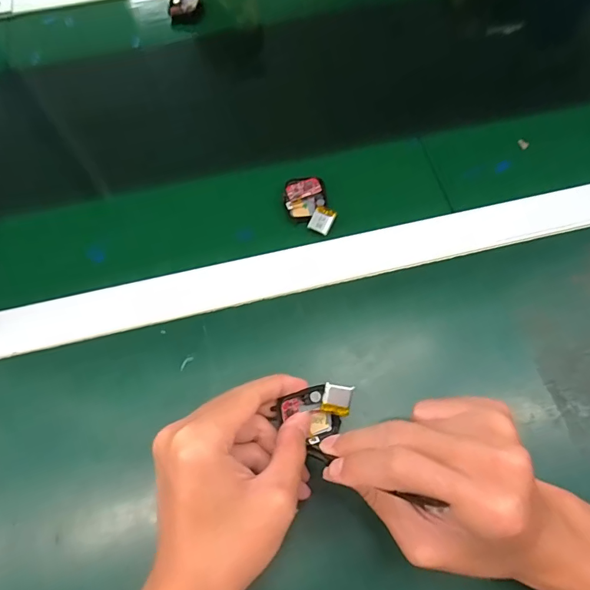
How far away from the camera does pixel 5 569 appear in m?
0.340

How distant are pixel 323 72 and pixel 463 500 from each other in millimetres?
1171

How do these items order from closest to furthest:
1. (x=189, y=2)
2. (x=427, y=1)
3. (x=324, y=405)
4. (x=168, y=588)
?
(x=168, y=588)
(x=324, y=405)
(x=189, y=2)
(x=427, y=1)

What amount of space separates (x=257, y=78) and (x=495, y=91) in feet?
3.284

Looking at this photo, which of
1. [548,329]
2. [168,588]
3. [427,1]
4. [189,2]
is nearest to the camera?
[168,588]

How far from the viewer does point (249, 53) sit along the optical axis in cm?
111.8

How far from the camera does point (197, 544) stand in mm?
208

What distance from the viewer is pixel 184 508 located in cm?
21.3

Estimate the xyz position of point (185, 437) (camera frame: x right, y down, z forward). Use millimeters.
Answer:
(-57, 74, 218)

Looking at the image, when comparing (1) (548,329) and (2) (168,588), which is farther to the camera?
(1) (548,329)

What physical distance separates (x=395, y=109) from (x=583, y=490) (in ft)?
4.320

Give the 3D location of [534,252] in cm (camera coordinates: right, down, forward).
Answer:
(20.5, -3.6, 36.2)

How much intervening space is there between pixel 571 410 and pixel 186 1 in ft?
1.889

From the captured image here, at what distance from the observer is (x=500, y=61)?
62.75 inches

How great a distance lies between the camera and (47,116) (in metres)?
0.648

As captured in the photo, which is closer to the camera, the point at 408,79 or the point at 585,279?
the point at 585,279

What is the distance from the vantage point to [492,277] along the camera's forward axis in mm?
355

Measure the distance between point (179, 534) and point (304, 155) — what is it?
1.126m

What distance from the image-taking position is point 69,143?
69.6 centimetres

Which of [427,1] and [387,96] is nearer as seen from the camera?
[427,1]

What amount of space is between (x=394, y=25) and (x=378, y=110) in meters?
0.247

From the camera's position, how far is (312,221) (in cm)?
36.9

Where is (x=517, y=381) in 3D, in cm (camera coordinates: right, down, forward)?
(16.9, 6.6, 32.2)
